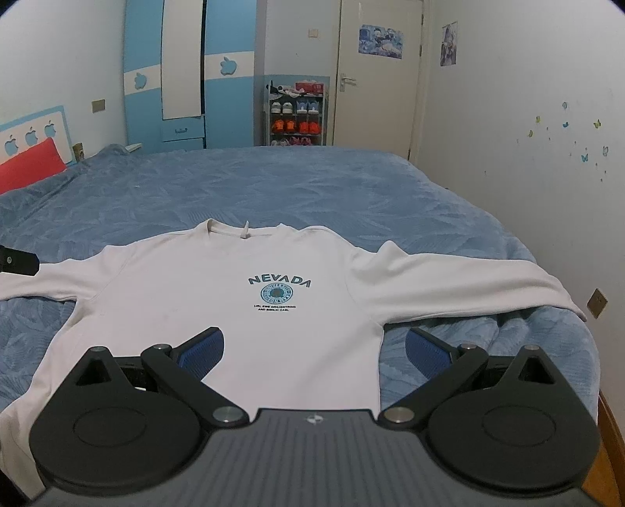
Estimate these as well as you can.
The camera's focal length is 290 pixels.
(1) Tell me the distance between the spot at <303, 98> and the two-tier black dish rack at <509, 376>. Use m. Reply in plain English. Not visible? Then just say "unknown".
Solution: unknown
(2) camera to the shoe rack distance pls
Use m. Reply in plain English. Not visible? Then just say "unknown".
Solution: The shoe rack is at a depth of 2.37 m.
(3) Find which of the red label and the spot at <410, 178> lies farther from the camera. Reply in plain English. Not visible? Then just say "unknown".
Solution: unknown
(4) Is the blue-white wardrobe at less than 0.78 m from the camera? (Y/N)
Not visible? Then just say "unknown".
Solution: N.
